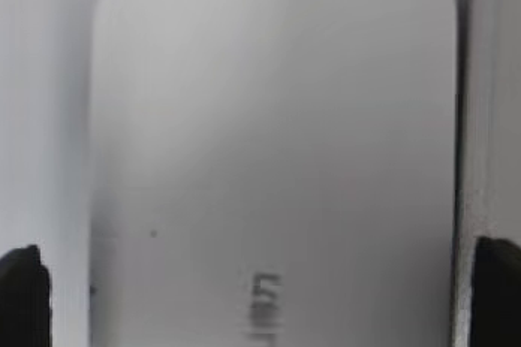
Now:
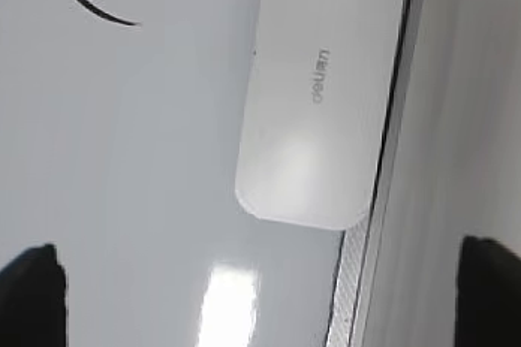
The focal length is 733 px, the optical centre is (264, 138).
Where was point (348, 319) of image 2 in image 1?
out of view
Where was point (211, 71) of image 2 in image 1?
hidden
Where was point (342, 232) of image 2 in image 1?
out of view
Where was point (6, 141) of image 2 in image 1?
out of view
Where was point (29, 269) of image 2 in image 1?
on the gripper
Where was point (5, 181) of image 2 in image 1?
out of view
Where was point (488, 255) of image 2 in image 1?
on the gripper
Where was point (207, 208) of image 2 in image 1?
out of view
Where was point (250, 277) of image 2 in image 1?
out of view
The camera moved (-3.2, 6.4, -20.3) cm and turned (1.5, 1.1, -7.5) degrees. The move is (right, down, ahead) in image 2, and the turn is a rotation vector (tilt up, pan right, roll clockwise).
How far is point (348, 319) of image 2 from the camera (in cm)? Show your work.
Match in image 1: out of view, so can't triangulate
Depth ≈ 34.9 cm
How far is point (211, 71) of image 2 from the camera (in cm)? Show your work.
Match in image 1: hidden, so can't triangulate
Depth ≈ 36.0 cm
